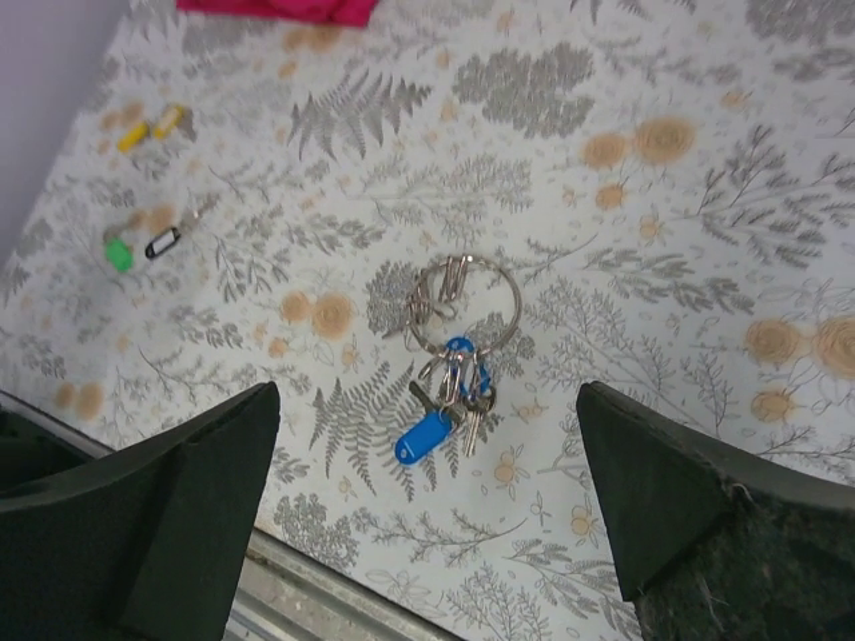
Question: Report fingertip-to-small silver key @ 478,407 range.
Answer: 22.8 cm

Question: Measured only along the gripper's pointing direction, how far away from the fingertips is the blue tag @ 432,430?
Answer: 10.1 cm

